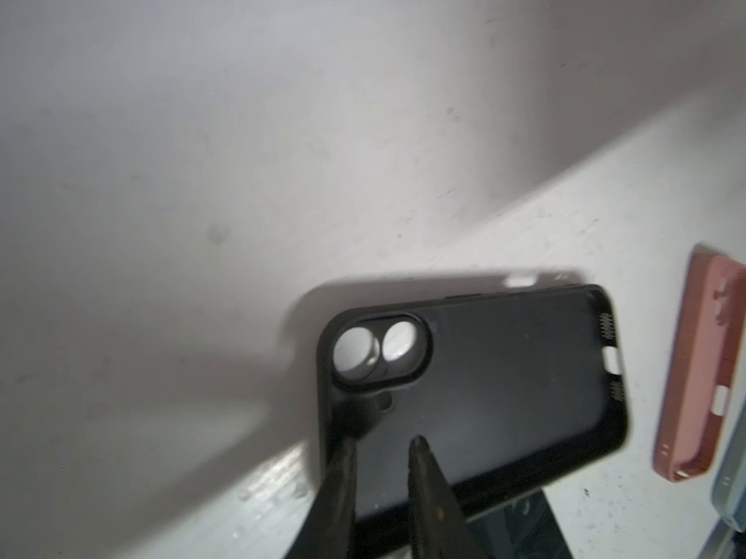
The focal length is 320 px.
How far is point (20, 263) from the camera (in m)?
0.069
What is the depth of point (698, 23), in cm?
18.7
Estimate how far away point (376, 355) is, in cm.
11.1
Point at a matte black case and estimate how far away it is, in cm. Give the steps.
Pixel: (515, 402)
Edges: (456, 297), (485, 510)
Size in the image = √((485 - 456)² + (510 - 297)²) = 215 px
Real size ≈ 8.4 cm
Distance = focal length × real size / size in the image = 320 × 8.4 / 215 = 12.5 cm
